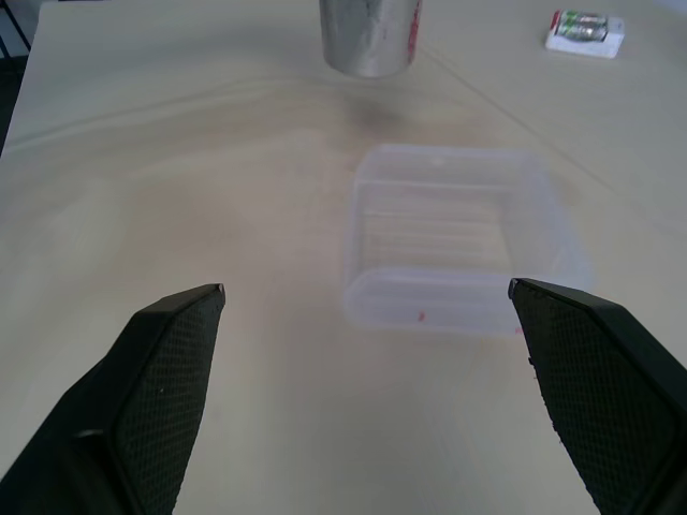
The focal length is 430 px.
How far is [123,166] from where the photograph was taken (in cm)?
30.4

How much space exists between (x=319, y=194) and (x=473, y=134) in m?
0.145

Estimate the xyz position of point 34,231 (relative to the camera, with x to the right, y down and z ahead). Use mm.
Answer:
(-184, -13, 258)

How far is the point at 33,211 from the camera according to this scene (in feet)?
0.886

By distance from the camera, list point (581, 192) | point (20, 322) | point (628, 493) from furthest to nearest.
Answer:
point (581, 192), point (20, 322), point (628, 493)

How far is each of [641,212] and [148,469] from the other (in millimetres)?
313

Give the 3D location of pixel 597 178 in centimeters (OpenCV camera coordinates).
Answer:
(18.5, -5.3, 29.7)

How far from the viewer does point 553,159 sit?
315 mm

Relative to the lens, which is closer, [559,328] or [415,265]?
[559,328]

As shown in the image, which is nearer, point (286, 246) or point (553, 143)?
point (286, 246)

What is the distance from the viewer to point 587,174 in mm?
301

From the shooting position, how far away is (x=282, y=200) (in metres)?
0.279

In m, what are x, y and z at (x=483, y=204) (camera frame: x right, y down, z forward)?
(0.095, -0.031, 0.271)

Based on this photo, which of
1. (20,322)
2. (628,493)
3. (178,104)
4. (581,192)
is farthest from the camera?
(178,104)

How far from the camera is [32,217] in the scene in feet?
0.875

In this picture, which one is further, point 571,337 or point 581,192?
point 581,192

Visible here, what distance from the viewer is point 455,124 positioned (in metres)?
0.350

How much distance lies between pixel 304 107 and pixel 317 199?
12.4cm

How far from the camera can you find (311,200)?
0.917 feet

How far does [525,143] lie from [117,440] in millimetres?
346

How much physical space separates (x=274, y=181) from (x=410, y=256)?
0.365 ft

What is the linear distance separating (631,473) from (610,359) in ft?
0.054

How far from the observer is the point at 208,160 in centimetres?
31.0
